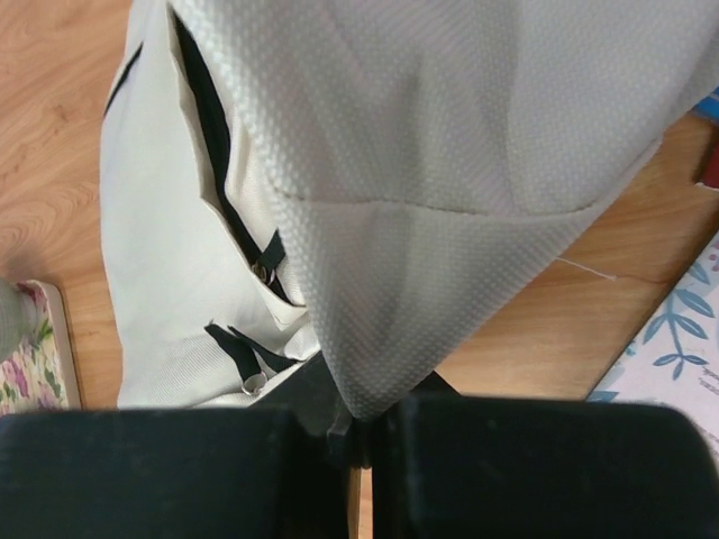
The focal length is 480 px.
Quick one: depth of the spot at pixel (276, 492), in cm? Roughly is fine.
Approximately 3 cm.
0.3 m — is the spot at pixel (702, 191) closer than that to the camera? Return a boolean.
true
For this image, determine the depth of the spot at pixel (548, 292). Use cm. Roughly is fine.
Roughly 23 cm from the viewpoint.
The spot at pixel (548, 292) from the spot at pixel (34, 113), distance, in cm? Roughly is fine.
They're about 51 cm apart.
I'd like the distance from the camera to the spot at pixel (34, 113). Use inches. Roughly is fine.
19 in or so.
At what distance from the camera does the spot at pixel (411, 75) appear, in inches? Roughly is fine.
Around 3 in.
